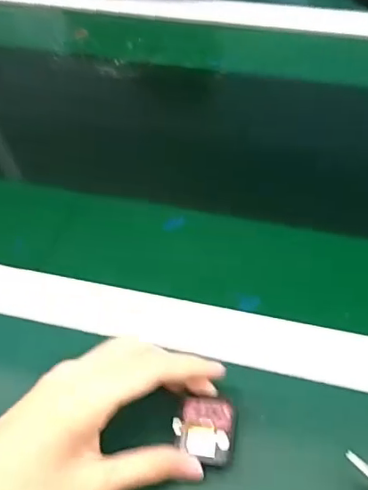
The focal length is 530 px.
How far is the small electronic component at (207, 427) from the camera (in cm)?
34.8
